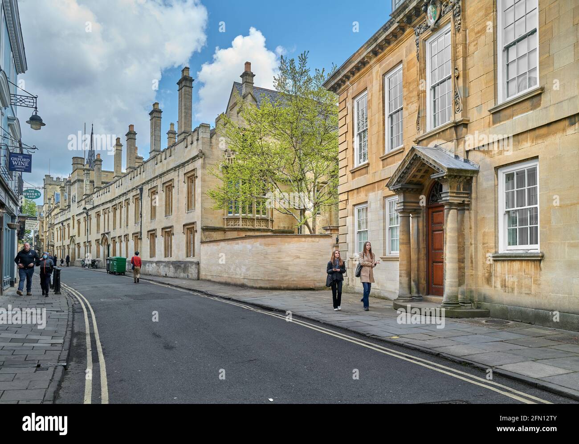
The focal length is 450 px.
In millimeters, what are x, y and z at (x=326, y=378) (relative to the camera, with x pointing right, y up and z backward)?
(475, -1997, -5773)

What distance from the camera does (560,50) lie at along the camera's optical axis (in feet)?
30.2

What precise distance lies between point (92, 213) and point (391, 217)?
50.3 meters

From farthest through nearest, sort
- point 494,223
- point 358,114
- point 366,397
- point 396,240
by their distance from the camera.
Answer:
point 358,114, point 396,240, point 494,223, point 366,397

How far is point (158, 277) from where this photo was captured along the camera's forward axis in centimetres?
3284

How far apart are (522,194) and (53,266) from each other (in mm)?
16847

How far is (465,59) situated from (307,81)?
41.3 feet

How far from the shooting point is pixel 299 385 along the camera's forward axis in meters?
5.44

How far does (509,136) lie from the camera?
33.9ft

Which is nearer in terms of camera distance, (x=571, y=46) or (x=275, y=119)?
(x=571, y=46)

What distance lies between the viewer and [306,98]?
909 inches

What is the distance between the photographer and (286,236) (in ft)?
66.2

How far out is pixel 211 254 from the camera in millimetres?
26531

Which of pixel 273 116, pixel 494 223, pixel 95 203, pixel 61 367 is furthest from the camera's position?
pixel 95 203

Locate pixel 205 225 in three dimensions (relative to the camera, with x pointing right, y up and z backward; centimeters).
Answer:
(-532, -20, -2881)

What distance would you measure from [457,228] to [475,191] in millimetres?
1041

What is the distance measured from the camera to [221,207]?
26.7m

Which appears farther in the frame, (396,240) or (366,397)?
(396,240)

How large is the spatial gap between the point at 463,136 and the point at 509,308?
4.51 meters

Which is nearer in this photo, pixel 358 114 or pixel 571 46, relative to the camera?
pixel 571 46

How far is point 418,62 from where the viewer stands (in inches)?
534
